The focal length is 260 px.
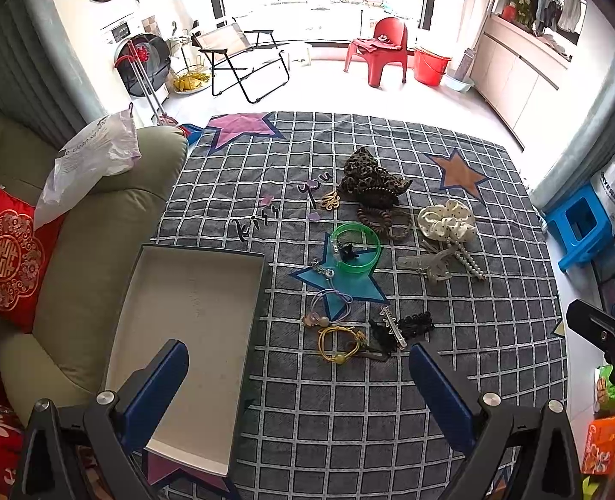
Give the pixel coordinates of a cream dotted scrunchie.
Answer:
[446, 222]

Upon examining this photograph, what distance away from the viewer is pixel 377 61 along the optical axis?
1.51 m

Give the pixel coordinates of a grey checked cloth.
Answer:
(380, 402)

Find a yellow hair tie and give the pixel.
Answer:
(337, 344)

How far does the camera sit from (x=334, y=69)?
1825 mm

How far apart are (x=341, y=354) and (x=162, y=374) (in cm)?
26.5

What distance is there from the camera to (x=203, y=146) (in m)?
0.52

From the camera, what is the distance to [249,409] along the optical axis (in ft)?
0.93

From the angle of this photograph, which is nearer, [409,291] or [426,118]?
[409,291]

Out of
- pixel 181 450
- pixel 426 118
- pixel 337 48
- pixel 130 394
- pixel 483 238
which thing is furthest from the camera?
pixel 337 48

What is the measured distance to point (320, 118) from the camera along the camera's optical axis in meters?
0.55

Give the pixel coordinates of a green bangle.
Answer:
(355, 248)

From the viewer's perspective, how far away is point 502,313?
32.9cm

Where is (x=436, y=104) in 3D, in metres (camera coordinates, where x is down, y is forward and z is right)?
(-1.104, 1.596, 0.971)

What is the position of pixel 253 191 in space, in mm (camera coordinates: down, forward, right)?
(-102, 442, -93)

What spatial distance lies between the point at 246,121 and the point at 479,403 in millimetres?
635

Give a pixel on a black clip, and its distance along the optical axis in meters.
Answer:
(416, 323), 0.325 meters

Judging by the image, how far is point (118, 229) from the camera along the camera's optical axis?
53.3 cm

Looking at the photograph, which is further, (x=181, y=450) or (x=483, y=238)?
(x=483, y=238)

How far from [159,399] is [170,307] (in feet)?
1.00

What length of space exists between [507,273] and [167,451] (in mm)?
592

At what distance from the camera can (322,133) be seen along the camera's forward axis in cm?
51.6

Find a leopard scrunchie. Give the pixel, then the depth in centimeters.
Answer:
[369,180], 40.7 centimeters
